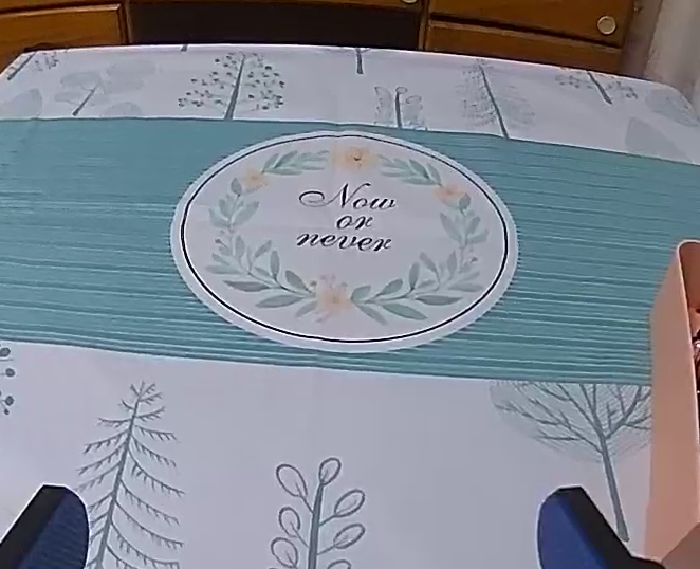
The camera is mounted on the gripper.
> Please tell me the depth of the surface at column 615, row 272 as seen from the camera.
About 14.5 in
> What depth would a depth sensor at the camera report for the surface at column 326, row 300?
About 13.3 in
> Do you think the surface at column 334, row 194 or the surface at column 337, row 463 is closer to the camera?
The surface at column 337, row 463
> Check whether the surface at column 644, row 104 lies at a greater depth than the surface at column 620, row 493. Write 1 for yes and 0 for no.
1
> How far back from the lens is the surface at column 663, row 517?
About 9.1 in
